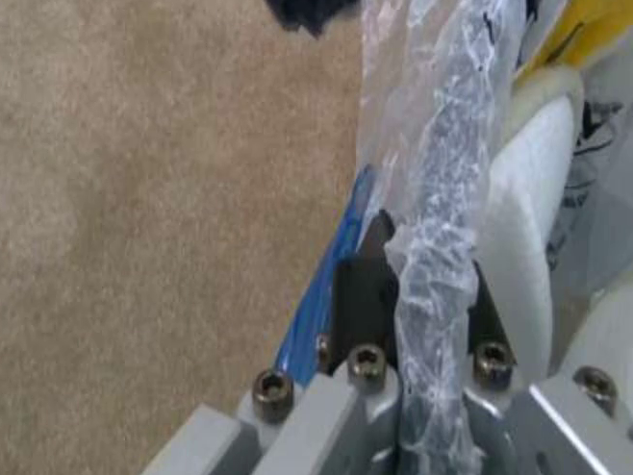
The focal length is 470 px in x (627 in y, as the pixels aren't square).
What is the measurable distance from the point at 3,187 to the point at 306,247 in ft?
0.90

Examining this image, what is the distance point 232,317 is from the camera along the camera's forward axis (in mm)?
425

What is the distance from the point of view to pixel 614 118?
0.18m

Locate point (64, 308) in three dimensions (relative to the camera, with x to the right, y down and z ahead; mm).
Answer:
(-207, 44, 404)

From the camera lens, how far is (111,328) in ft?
1.32

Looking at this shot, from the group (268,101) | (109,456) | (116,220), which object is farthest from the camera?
(268,101)

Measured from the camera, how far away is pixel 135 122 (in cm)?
49.4

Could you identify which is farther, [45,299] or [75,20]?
[75,20]

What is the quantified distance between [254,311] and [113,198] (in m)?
0.15

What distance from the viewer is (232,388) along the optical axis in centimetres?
39.9

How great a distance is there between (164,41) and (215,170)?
0.15 meters

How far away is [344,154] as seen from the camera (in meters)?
0.52

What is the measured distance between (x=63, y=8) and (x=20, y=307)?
27.4 centimetres

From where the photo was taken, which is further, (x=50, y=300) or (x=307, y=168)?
(x=307, y=168)

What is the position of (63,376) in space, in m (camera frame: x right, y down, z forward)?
(-0.197, 0.082, 0.381)

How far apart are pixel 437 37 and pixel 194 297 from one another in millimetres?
354

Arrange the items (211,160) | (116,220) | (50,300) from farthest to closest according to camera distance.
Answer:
(211,160) → (116,220) → (50,300)

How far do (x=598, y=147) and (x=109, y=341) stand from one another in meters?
0.37

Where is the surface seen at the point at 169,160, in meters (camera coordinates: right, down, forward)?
(-0.145, -0.058, 0.482)

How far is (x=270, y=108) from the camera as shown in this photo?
533mm

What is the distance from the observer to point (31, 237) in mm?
424

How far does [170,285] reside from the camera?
42.8 cm
